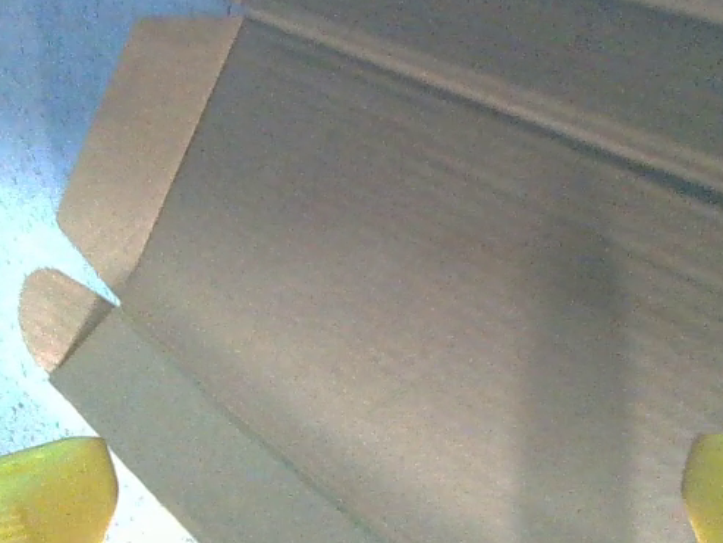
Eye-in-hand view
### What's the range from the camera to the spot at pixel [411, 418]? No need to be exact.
about 22 cm

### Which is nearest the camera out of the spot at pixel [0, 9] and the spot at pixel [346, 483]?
the spot at pixel [346, 483]

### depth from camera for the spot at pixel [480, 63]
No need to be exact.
about 22 cm

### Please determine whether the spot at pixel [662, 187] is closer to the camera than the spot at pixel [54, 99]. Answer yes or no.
yes

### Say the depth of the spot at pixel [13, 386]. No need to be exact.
about 34 cm

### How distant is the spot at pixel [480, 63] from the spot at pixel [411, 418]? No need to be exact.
about 14 cm

